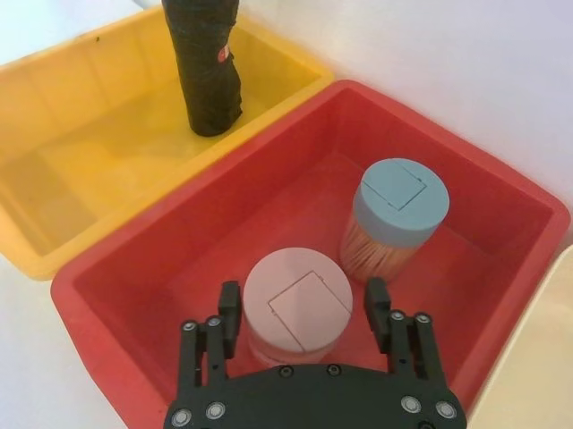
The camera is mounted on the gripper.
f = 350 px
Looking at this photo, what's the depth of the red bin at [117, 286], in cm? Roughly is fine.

Looks like 20 cm.

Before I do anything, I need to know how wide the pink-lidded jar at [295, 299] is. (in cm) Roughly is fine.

Around 5 cm across.

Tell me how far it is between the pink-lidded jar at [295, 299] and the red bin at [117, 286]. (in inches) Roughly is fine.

4 in

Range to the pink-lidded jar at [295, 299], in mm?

The pink-lidded jar at [295, 299] sits about 156 mm away.

